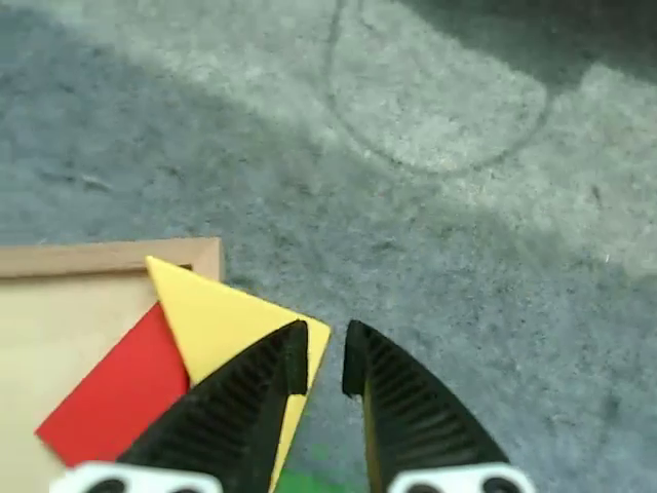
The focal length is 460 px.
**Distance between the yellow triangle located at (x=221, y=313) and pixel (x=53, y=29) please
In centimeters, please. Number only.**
13.8

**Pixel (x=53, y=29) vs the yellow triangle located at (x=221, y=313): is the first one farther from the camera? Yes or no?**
Yes.

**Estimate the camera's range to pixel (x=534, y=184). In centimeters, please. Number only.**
18.2

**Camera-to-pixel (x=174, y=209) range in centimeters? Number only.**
17.5

